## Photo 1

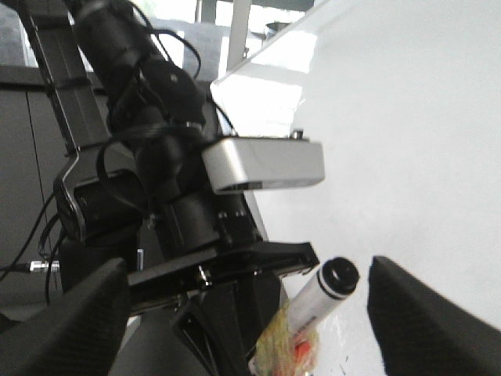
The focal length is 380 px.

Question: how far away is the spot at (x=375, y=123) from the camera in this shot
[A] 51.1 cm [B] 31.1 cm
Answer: [A]

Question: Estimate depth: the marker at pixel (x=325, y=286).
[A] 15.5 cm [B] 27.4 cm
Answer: [A]

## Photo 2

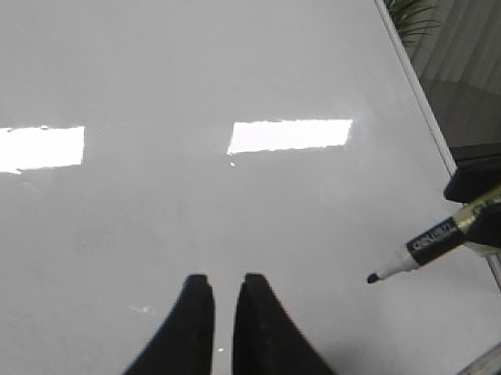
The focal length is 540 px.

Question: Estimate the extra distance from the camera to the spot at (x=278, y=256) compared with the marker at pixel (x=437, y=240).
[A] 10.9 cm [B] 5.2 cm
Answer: [A]

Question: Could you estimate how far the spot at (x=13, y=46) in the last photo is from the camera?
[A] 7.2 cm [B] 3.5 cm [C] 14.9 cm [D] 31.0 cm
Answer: [D]

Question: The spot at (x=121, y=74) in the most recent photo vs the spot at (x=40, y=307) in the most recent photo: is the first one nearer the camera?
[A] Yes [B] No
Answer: [B]

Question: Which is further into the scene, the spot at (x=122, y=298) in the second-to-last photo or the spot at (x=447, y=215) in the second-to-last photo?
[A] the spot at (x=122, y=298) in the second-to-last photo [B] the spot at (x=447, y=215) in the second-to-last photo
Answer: [B]

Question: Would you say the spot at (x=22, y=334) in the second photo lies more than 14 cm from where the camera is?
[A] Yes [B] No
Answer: [A]

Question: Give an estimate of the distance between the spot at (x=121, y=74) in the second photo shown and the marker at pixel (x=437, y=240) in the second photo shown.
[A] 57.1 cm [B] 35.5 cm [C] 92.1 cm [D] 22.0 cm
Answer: [D]

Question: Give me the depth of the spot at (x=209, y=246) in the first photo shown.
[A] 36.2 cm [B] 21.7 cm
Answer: [B]

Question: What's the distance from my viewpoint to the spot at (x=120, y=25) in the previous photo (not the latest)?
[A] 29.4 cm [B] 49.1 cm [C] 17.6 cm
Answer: [A]

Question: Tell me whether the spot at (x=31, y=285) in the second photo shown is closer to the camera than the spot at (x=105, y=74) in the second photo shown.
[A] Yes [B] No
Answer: [A]

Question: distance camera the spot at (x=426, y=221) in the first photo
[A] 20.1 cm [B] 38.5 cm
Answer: [B]

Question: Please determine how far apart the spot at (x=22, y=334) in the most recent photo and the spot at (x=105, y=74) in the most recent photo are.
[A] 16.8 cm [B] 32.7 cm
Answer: [A]

